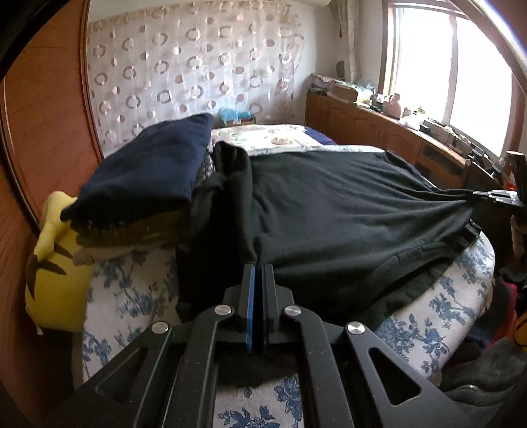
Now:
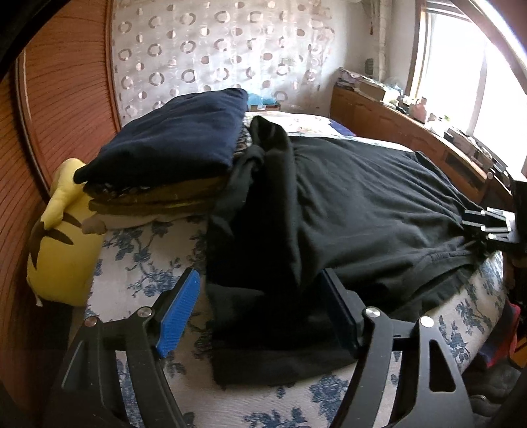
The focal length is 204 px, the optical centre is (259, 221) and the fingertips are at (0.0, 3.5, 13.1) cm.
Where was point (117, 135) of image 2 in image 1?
[97, 168]
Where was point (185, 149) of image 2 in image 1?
[152, 188]
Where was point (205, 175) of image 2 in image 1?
[171, 209]
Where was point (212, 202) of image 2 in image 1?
[179, 232]
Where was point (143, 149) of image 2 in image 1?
[116, 190]
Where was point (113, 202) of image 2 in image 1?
[97, 237]
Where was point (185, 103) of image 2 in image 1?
[154, 135]
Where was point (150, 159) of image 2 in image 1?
[123, 199]
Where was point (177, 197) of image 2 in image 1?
[149, 229]
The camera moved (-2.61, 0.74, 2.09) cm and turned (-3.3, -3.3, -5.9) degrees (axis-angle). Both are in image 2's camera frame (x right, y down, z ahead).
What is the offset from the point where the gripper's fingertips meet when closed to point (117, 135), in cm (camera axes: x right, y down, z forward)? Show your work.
Same point in image 1: (97, 168)
Lens distortion: too large to triangulate
Estimated depth ≈ 20.2 cm
Right of the camera ≈ -18.5 cm
Down from the camera ≈ -11.3 cm
Offset = (right, down, depth) − fingertips = (-18.5, -11.3, 20.2) − (0.0, 3.5, 13.1) = (-18.5, -14.8, 7.1) cm
Between the fingers? no
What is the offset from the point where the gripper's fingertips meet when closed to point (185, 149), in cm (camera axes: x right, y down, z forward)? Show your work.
Same point in image 1: (152, 188)
Lens distortion: large, but it mostly cancels out here
Corrected for the turn = (152, 188) rotated by (3.3, 3.3, 5.9) degrees = (170, 167)
Disparity in y = 167 − 149 = 18 px
Pixels from centre = 167 − 221 = -54 px
Depth = (focal length × move down − pixels from centre × move ahead) ÷ disparity = (204 × 0.74 − (-54) × 2.09) ÷ 18 = (150.96 − (-112.86)) ÷ 18 = 263.82 ÷ 18 = 14.7 cm
Right of the camera ≈ -5.8 cm
Down from the camera ≈ -5.7 cm
Offset = (right, down, depth) − fingertips = (-5.8, -5.7, 14.7) − (0.0, 3.5, 13.1) = (-5.8, -9.2, 1.6) cm
Between the fingers? no
